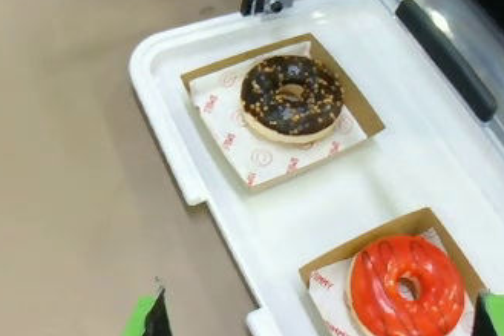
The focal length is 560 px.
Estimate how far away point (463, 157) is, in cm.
52.8
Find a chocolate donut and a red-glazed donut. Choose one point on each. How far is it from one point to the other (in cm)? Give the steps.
Chocolate donut: at (290, 94), depth ≈ 49.4 cm
Red-glazed donut: at (409, 263), depth ≈ 41.5 cm
Gap in the image plane ≈ 16.5 cm
Depth gap = 49.4 - 41.5 = 7.9 cm
Distance = √(gap in the image plane² + depth gap²) = √(16.5² + 7.9²) = 18.3 cm
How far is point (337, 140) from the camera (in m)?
0.495
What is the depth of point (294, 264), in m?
0.438
